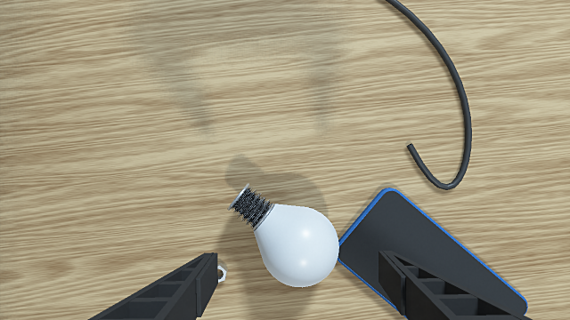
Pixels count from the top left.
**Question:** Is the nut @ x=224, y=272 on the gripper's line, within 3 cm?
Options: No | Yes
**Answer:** No

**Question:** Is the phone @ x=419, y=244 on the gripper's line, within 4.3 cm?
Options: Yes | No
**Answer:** No

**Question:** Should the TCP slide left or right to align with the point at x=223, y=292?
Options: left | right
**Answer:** left

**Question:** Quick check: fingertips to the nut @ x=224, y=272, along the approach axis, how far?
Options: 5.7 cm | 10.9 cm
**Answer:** 10.9 cm

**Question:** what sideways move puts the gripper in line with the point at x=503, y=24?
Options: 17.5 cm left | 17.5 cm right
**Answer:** 17.5 cm right

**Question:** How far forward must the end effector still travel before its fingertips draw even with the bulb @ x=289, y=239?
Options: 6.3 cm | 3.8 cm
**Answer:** 6.3 cm

